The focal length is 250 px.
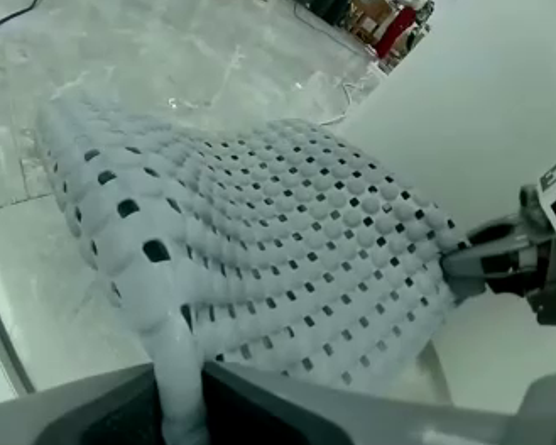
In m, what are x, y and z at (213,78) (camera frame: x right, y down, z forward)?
(-0.107, -0.281, 0.451)

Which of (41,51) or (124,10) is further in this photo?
(124,10)

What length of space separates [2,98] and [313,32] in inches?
69.80

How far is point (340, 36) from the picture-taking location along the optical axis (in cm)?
230.1

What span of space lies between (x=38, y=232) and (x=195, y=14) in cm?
79.9

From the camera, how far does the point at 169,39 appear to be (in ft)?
1.484

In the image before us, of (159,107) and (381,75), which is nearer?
(159,107)

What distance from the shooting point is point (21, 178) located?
0.158 metres

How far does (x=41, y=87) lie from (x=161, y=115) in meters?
0.174

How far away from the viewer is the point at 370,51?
127.38 inches

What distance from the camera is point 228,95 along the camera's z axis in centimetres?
44.6

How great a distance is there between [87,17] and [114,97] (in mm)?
305

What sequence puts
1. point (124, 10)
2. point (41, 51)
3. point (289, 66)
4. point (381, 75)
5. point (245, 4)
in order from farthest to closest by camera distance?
point (381, 75) → point (245, 4) → point (289, 66) → point (124, 10) → point (41, 51)

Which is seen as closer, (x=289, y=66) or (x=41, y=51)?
(x=41, y=51)

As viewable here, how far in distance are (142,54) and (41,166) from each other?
1.032 feet

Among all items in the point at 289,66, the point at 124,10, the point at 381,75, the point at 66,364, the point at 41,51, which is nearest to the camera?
the point at 66,364

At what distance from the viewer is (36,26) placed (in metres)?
0.255

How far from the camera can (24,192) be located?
156 millimetres

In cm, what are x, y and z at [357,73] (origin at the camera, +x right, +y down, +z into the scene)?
(48.6, -81.2, 139.3)

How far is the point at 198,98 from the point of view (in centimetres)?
38.6

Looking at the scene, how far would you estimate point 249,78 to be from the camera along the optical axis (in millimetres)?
538

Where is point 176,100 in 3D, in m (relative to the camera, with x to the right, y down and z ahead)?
(-0.144, -0.192, 0.352)

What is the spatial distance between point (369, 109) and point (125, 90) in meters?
0.406
